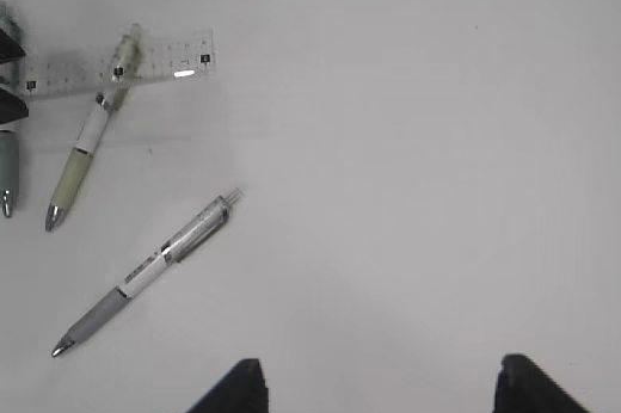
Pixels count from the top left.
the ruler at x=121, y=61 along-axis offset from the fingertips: 320 mm
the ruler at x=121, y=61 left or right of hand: Left
